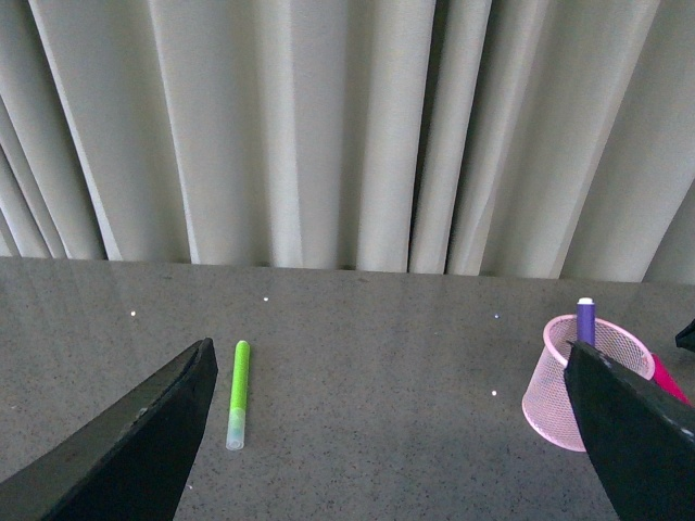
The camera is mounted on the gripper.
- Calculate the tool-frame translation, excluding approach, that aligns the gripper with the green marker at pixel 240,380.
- left by 0.119 metres, down by 0.256 metres
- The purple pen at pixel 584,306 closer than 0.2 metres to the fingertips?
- nope
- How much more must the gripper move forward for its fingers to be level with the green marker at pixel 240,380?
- 0.252 metres
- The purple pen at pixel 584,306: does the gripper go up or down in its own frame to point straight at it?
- down
